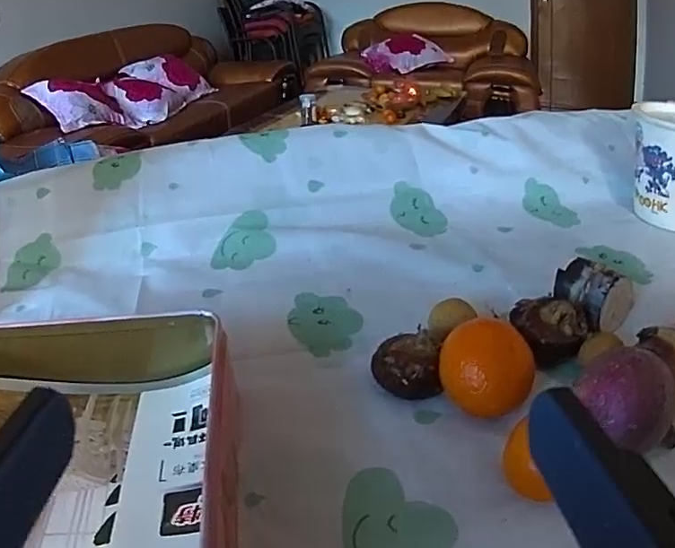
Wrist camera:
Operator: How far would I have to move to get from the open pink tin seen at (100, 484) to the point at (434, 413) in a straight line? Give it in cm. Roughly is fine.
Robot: 16 cm
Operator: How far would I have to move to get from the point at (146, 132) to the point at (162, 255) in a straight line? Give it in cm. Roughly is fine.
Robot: 214 cm
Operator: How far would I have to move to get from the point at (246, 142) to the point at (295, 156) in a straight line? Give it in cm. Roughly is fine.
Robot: 5 cm
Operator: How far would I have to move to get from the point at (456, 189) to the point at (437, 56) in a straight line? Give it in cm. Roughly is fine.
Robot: 318 cm
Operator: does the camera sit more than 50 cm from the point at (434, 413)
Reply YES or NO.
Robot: NO
